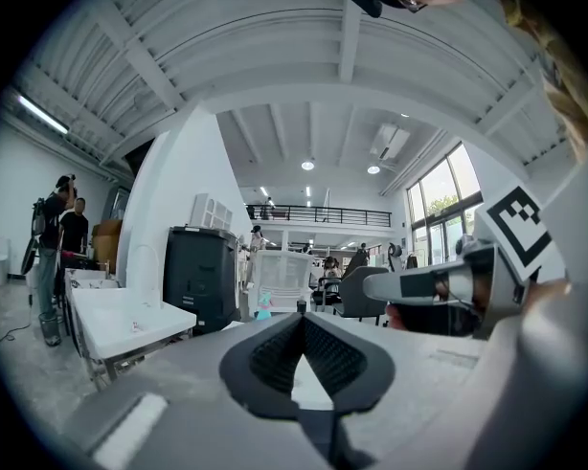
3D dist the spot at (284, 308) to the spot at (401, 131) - 5.3 meters
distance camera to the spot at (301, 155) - 5.9 meters
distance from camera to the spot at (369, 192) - 5.8 meters
